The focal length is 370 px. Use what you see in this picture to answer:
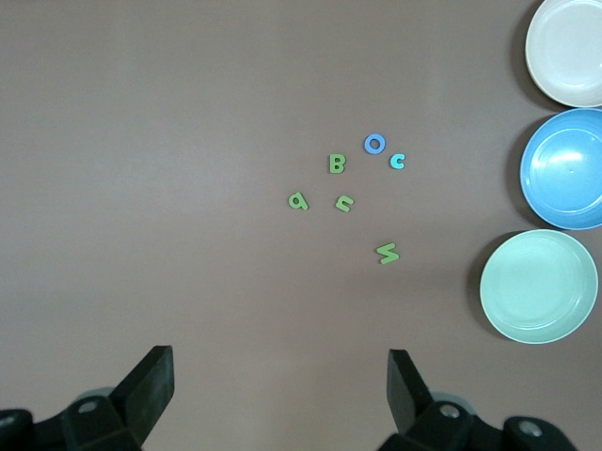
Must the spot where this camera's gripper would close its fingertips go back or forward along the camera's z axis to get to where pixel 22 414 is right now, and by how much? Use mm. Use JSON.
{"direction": "back", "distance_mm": 64}

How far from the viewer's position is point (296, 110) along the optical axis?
2.008 feet

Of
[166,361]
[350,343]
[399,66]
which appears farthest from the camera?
[350,343]

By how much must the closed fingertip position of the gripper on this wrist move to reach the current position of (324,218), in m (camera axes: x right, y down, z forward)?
(0.047, -0.081, 0.464)

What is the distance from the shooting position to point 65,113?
617 millimetres

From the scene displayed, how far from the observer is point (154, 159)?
2.044 feet

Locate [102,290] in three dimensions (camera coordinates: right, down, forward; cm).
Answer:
(-36.0, 11.0, 64.6)

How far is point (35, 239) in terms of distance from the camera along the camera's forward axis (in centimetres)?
63.9

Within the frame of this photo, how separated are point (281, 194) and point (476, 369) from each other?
0.468m

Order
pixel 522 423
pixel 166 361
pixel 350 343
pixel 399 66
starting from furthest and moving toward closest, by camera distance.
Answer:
pixel 350 343, pixel 399 66, pixel 166 361, pixel 522 423

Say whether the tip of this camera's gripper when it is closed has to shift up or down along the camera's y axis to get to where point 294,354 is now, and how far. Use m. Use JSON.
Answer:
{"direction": "down", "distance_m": 0.163}

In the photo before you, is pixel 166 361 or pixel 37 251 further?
pixel 37 251

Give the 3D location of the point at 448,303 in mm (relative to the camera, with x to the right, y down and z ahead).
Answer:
(254, 132, 640)

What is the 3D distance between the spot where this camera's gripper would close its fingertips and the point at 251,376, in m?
0.541

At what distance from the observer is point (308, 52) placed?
1.978 ft

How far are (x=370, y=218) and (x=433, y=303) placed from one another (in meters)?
0.189

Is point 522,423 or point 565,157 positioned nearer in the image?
point 522,423

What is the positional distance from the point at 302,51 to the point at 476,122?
31.5cm

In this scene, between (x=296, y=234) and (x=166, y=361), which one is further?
(x=296, y=234)

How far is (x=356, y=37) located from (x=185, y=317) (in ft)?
1.847

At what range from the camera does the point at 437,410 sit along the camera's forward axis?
0.106m

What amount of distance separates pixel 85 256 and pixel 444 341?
656 mm

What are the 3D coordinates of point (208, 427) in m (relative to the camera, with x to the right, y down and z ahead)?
(-0.177, 0.368, 0.669)

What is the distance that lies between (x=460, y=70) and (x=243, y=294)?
530 millimetres

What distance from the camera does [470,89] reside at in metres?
0.606

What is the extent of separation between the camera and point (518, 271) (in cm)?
62.8

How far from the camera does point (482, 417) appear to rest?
65.9 cm
